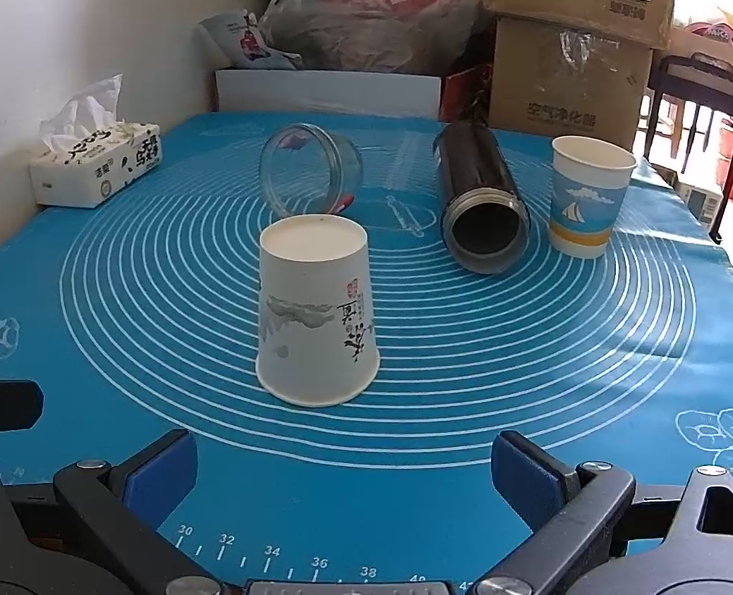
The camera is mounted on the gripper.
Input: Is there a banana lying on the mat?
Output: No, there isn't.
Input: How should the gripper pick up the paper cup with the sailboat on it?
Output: Grip it gently around its sides so that the thin paper doesn't get crushed.
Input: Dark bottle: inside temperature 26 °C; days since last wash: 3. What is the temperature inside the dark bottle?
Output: 26 °C
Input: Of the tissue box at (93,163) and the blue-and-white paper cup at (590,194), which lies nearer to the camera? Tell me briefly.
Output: The blue-and-white paper cup is the nearer one.
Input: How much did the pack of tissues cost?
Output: I can't tell its price from the photo.
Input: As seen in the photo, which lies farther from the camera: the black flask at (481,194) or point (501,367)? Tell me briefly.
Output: The farther one is the black flask at (481,194).
